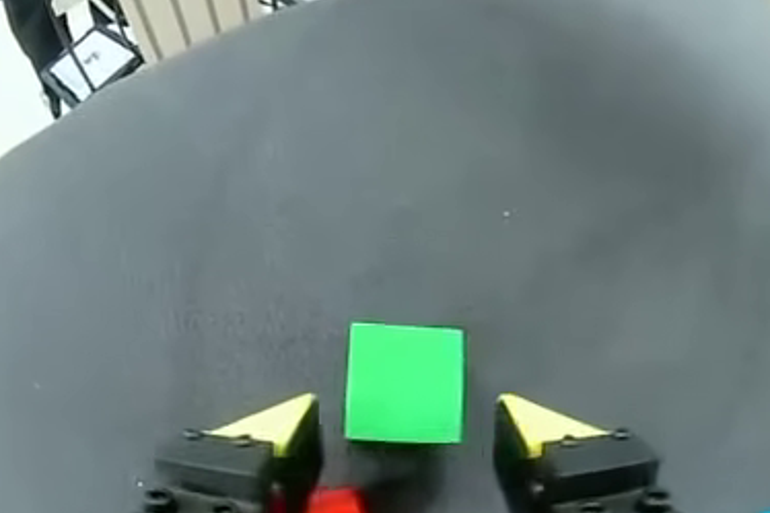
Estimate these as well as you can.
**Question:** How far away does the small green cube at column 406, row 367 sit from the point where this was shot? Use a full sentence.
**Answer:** The small green cube at column 406, row 367 is at a depth of 10.7 cm.

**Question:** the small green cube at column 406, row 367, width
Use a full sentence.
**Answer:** A gripper closing on the small green cube at column 406, row 367 needs an opening of about 2.9 cm.

